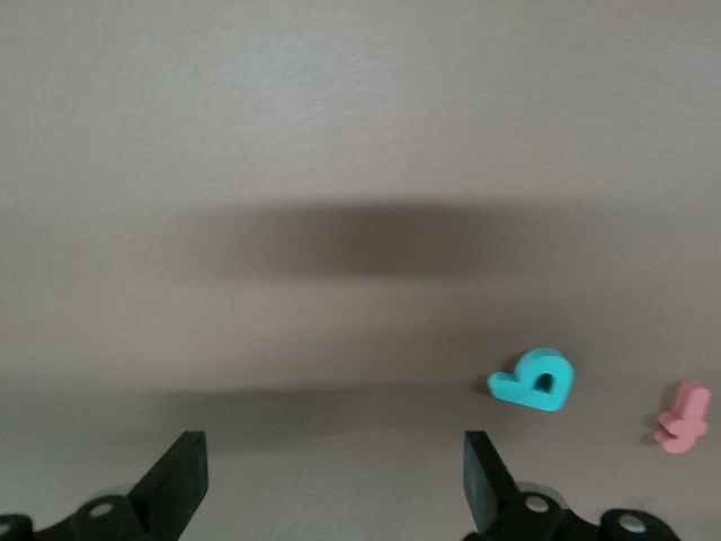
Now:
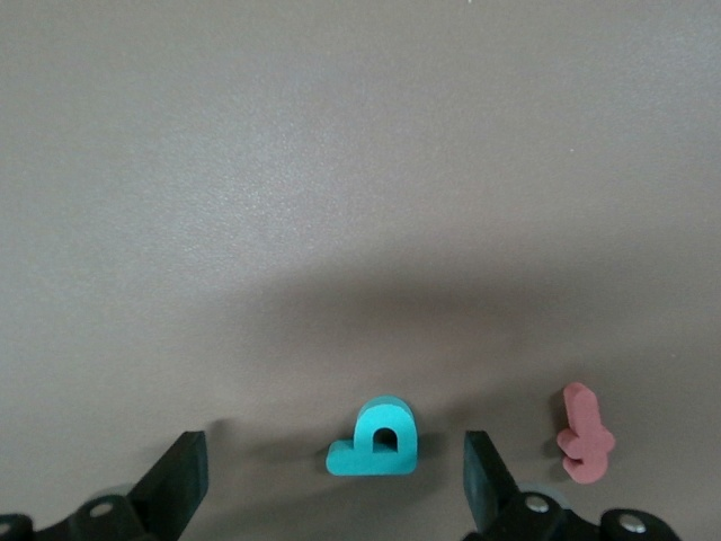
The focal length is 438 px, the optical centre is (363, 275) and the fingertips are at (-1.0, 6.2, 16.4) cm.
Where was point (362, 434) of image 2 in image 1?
[528, 374]
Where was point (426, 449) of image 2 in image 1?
[573, 397]
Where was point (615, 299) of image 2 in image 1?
out of view
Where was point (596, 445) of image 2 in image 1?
[691, 429]
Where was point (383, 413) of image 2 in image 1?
[552, 362]
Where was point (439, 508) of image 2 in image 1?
[547, 444]
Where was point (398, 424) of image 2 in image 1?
[560, 374]
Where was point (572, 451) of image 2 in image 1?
[672, 427]
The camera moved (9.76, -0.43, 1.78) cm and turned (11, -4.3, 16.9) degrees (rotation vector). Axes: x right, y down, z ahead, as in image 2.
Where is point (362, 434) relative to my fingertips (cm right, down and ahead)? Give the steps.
In image 1: (528, 374)
Lens distortion: small
Corrected for the turn = (528, 374) rotated by (-11, 4.3, -16.9) degrees = (614, 408)
Parallax in x = 614 − 362 = 252 px
Pixels from centre = 614 − 363 = 251 px
Depth = (focal length × move right − pixels from centre × move ahead) ÷ parallax = (438 × 9.76 − 251 × 1.78) ÷ 252 = (4274.88 − 446.78) ÷ 252 = 3828.1 ÷ 252 = 15.2 cm
Right of the camera = (x − centre x) × depth ÷ focal length = (362 − 363) × 15.2 ÷ 438 = 0.0 cm
Down from the camera = (y − centre y) × depth ÷ focal length = (434 − 275) × 15.2 ÷ 438 = 5.5 cm
From the fingertips = (right, down, depth) − fingertips = (0.0, 5.5, 15.2) − (-1.0, 6.2, 16.4) = (1.0, -0.7, -1.2) cm
Between the fingers? yes
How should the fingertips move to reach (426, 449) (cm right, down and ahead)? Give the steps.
In image 1: (573, 397)
Lens distortion: small
Corrected for the turn = (573, 397) rotated by (-11, 4.3, -16.9) degrees = (673, 419)
Parallax in x = 673 − 426 = 247 px
Pixels from centre = 673 − 363 = 310 px
Depth = (focal length × move right − pixels from centre × move ahead) ÷ parallax = (438 × 9.76 − 310 × 1.78) ÷ 247 = (4274.88 − 551.8) ÷ 247 = 3723.08 ÷ 247 = 15.1 cm
Right of the camera = (x − centre x) × depth ÷ focal length = (426 − 363) × 15.1 ÷ 438 = 2.2 cm
Down from the camera = (y − centre y) × depth ÷ focal length = (449 − 275) × 15.1 ÷ 438 = 6.0 cm
From the fingertips = (right, down, depth) − fingertips = (2.2, 6.0, 15.1) − (-1.0, 6.2, 16.4) = (3.2, -0.2, -1.3) cm
Between the fingers? maybe
